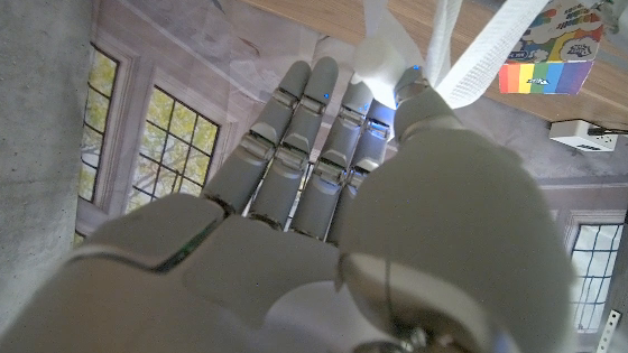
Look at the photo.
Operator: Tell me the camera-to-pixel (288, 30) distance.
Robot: 589 mm.
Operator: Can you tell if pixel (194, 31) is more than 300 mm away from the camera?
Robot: Yes.
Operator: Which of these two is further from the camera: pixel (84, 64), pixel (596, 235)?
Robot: Pixel (596, 235).
